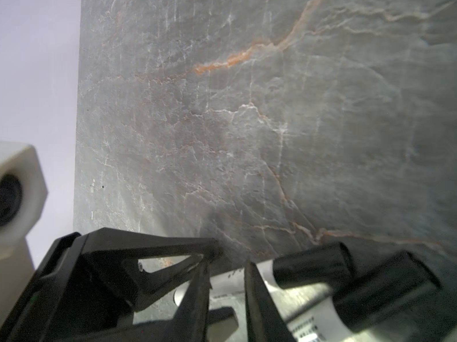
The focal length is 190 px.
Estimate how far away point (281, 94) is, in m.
0.10
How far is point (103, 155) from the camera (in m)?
0.31
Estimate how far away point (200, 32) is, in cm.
14.5
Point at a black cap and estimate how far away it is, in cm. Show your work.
Position in the image: (401, 281)
Endpoints: (339, 315), (426, 266)
Size in pixels = √((426 − 339)² + (315 − 266)²) = 100 px
True size ≈ 3.5 cm
Distance from the camera = focal length × true size / size in pixels = 190 × 3.5 / 100 = 6.7 cm
